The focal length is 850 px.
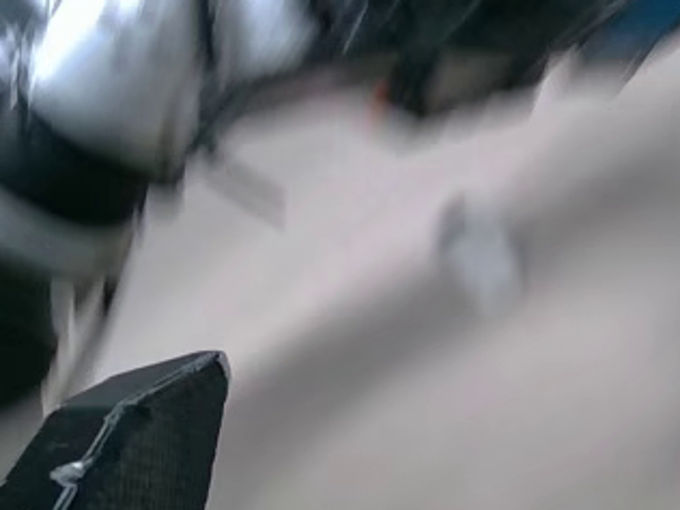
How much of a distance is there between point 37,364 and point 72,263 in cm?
4.3

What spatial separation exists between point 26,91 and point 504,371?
7.17 inches

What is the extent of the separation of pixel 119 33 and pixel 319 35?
114 mm

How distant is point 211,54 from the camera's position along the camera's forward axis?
0.277m

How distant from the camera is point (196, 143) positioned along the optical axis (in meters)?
0.302

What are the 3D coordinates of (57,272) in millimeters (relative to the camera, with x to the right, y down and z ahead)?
(-99, 6, 316)

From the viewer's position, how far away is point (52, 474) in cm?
7.1

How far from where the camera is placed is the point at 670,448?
0.217m

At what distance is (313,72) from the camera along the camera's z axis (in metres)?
0.182

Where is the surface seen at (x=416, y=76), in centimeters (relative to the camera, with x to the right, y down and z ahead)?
(1.6, -3.6, 17.2)

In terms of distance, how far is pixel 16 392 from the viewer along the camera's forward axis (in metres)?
0.329

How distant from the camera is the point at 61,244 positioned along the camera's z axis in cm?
30.9

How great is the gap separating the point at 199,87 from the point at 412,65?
13.2 centimetres

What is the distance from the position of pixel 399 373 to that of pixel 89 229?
4.86 inches

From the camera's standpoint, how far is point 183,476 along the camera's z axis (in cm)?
8.9

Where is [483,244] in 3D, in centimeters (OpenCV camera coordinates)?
(6.2, -0.5, 36.2)

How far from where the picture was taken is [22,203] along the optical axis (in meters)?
0.302
